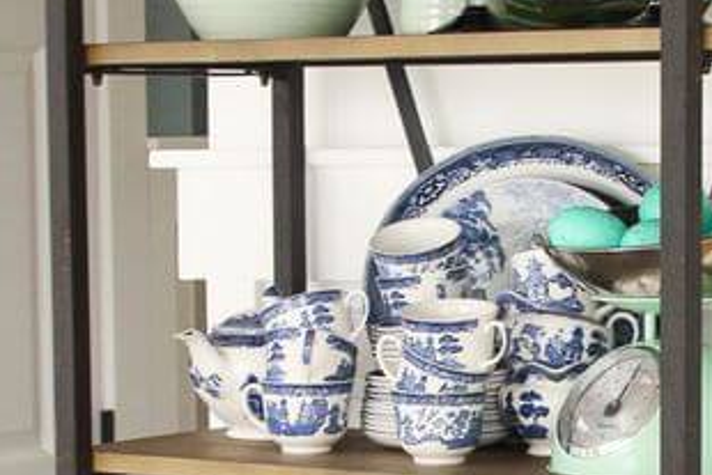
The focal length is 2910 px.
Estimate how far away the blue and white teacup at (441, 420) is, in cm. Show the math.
Edge pixels: (393, 403), (489, 403)
Actual span ≈ 8.3 cm
Span in the image = 489 − 393 = 96 px
Depth = focal length × actual span / span in the image = 2910 × 8.3 / 96 = 251.6 cm
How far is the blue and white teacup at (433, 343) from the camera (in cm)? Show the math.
Edge pixels: (375, 347), (508, 338)
Actual span ≈ 11.4 cm
Span in the image = √((508 − 375)² + (347 − 338)²) = 133 px
Depth = focal length × actual span / span in the image = 2910 × 11.4 / 133 = 249.4 cm
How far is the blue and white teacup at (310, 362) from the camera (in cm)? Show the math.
Edge pixels: (263, 360), (360, 356)
Actual span ≈ 8.5 cm
Span in the image = √((360 − 263)² + (360 − 356)²) = 97 px
Depth = focal length × actual span / span in the image = 2910 × 8.5 / 97 = 255.0 cm
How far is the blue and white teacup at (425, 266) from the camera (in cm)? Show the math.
Edge pixels: (396, 222), (396, 325)
Actual span ≈ 9.4 cm
Span in the image = 325 − 222 = 103 px
Depth = focal length × actual span / span in the image = 2910 × 9.4 / 103 = 265.6 cm
